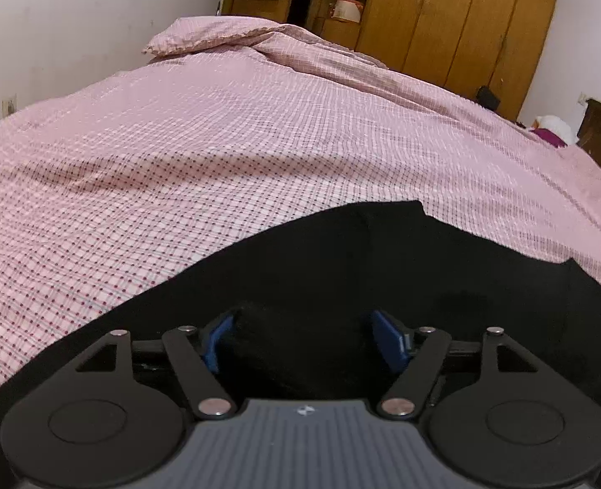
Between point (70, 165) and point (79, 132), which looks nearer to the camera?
point (70, 165)

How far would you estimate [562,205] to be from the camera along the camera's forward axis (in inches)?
19.72

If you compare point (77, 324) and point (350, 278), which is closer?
point (77, 324)

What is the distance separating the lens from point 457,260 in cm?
24.9

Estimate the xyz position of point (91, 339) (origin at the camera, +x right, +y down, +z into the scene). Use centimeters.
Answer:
(-10.4, 4.7, 12.5)

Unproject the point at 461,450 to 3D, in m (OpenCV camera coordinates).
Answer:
(0.030, 0.038, 0.043)

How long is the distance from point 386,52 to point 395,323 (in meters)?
2.720

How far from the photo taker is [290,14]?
239.9cm

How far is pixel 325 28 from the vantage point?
2276 mm

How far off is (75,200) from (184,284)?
14.5 centimetres

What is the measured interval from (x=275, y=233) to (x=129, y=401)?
0.553 ft

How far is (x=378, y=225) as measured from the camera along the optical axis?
257 millimetres

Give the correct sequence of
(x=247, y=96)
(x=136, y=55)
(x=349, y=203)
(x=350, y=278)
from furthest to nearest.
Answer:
1. (x=136, y=55)
2. (x=247, y=96)
3. (x=349, y=203)
4. (x=350, y=278)

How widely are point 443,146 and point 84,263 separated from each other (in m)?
0.561

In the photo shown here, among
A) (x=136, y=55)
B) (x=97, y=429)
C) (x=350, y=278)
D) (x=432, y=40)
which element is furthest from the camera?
(x=432, y=40)

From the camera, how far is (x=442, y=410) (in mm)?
56

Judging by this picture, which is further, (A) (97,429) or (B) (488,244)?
(B) (488,244)

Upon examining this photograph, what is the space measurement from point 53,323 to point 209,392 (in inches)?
5.25

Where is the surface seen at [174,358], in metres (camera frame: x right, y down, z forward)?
(-0.036, 0.033, 0.081)

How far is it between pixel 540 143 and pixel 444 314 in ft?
4.491

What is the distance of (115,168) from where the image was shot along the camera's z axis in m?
0.234

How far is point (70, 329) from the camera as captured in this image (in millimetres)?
131

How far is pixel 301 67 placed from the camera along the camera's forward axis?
757 millimetres
